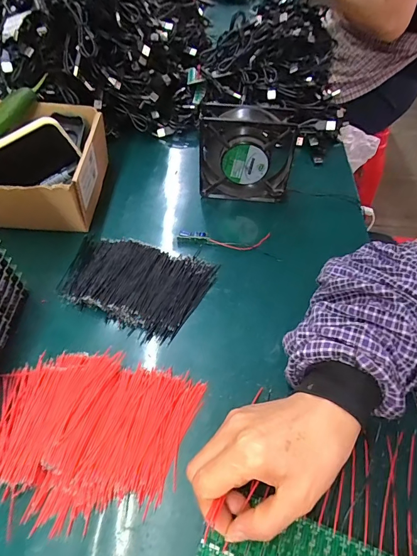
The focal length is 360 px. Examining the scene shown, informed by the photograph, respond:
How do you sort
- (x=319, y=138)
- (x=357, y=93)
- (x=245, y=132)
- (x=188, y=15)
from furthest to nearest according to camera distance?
(x=357, y=93), (x=188, y=15), (x=319, y=138), (x=245, y=132)

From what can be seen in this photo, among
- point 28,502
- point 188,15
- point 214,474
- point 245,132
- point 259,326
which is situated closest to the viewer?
point 214,474

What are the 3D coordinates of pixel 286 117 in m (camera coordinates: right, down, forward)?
(0.098, -0.203, 0.457)

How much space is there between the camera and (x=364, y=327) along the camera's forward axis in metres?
0.303

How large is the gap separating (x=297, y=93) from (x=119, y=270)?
16.26 inches

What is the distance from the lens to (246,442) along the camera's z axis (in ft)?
0.784

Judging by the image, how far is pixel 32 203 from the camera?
427 millimetres

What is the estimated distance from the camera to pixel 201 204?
1.743 feet

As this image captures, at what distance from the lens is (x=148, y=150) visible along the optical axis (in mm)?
596

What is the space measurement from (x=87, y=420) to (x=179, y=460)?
8.6 centimetres

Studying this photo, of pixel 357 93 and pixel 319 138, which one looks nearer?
pixel 319 138

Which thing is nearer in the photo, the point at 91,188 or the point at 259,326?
the point at 259,326

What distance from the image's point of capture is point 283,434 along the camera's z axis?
0.246 metres

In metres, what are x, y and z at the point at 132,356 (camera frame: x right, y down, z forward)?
(-0.079, 0.081, 0.374)

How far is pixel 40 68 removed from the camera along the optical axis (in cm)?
53.3

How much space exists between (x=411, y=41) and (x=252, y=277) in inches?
33.67

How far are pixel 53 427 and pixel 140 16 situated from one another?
1.858 ft

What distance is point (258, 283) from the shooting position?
0.435 meters

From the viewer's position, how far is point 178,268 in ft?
1.427

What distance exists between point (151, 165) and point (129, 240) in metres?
0.192

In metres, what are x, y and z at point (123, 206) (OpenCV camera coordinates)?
(-0.121, -0.102, 0.517)

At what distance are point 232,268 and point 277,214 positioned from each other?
0.465 feet
